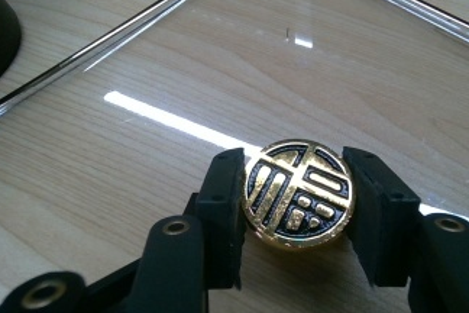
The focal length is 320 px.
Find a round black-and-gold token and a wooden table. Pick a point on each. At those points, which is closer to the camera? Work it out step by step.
Round black-and-gold token: pixel (297, 193), depth ≈ 8.6 cm
Wooden table: pixel (25, 194), depth ≈ 11.9 cm
Depths: 8.6 < 11.9
Closer: round black-and-gold token
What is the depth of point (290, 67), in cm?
14.8
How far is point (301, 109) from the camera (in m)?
0.14
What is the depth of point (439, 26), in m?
0.16
